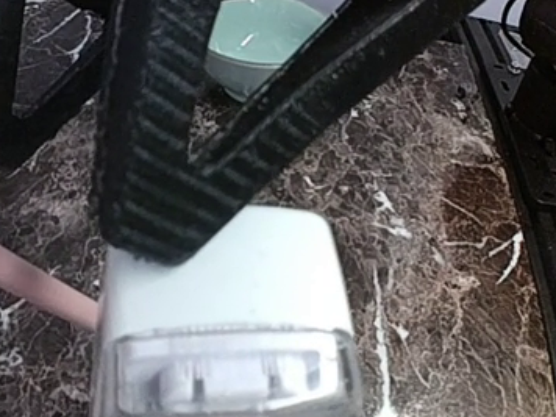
Is the spot at pixel 530,92 more distant from the camera than 0.9 m?
A: No
B: Yes
A: No
For this image, determine the depth of the spot at pixel 406,141.
A: 0.27 m
B: 0.42 m
C: 0.10 m
D: 0.17 m
B: 0.42 m
how far is the spot at pixel 530,92 from the spot at pixel 85,224 in real life
A: 1.12 m
B: 0.37 m
C: 1.94 m
D: 0.64 m
B: 0.37 m
